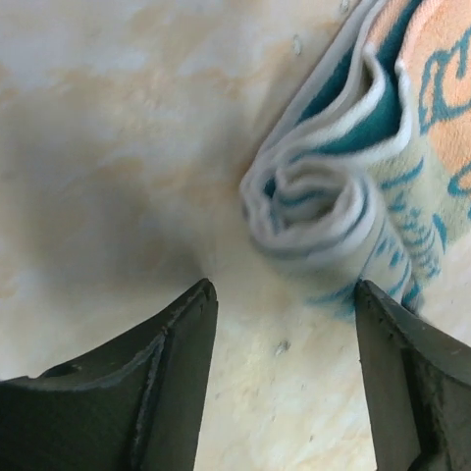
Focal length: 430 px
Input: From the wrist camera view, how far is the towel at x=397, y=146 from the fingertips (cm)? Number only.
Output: 6.6
